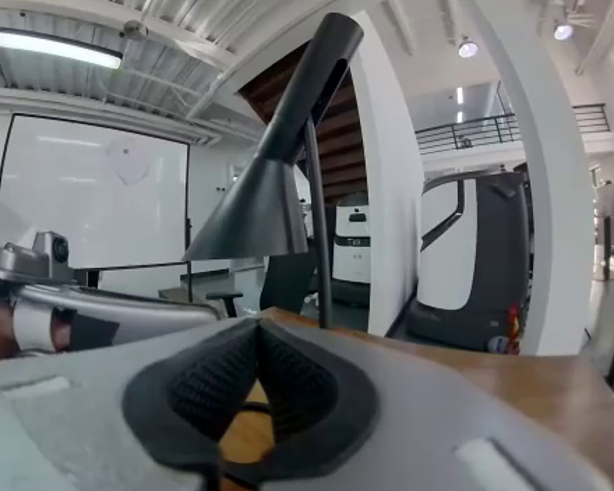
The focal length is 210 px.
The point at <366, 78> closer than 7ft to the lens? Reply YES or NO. YES
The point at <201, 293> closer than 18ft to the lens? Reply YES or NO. YES
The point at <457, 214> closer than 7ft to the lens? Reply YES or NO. YES
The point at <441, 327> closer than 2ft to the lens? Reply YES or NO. NO
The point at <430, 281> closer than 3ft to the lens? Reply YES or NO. NO
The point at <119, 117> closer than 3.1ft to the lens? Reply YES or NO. NO
